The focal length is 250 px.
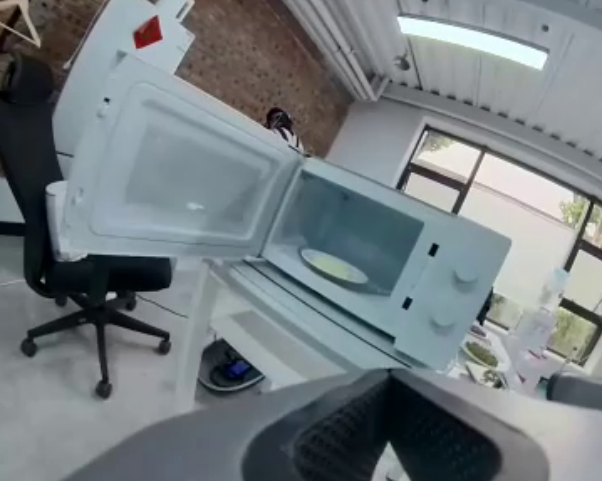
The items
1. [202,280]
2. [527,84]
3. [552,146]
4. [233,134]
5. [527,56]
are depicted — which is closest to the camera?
[233,134]

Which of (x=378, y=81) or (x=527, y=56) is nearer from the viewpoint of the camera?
(x=527, y=56)

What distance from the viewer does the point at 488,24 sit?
119.2 cm

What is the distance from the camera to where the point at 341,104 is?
3081mm

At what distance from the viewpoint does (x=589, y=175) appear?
59.72 inches

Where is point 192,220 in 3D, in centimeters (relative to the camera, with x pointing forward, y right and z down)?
(39.5, -16.6, -3.0)

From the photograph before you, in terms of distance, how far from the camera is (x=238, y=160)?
0.40m

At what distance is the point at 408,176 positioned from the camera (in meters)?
2.91

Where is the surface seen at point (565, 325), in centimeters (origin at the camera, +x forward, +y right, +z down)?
(175.8, 298.2, 105.3)

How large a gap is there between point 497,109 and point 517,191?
1.01m

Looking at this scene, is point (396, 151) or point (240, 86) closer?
point (240, 86)

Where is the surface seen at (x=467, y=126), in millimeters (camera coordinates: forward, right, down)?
(2374, 1865, -1408)

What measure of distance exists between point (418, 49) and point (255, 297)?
9.199 ft

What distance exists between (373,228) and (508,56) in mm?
1701

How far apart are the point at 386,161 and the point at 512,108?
160.3 centimetres

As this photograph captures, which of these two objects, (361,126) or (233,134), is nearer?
(233,134)

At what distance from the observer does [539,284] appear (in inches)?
77.73

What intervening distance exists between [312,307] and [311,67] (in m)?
2.82

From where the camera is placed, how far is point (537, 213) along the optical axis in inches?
79.83

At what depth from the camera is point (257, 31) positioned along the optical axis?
1.89 m

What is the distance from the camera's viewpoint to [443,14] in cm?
139.1

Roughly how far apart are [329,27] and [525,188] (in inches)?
108.27

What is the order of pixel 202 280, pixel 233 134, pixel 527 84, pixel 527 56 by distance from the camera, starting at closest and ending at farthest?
pixel 233 134
pixel 202 280
pixel 527 56
pixel 527 84
